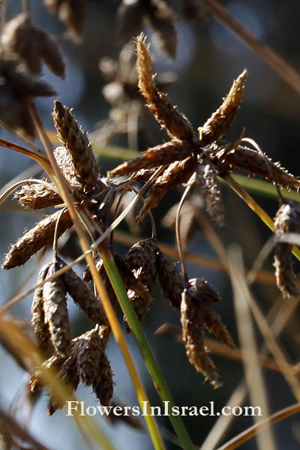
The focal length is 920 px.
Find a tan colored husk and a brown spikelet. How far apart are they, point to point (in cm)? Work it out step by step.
Tan colored husk: pixel (159, 97), depth: about 16.4 cm
Brown spikelet: pixel (197, 322), depth: about 15.4 cm
Offset across the image: about 4.0 cm
Depth offset = 16.4 - 15.4 = 1.0 cm
Straight-line distance = sqrt(offset across the image^2 + depth offset^2) = sqrt(4.0^2 + 1.0^2) = 4.1 cm
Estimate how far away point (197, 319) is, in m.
0.154
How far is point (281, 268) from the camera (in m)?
0.148
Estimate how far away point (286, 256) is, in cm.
14.8
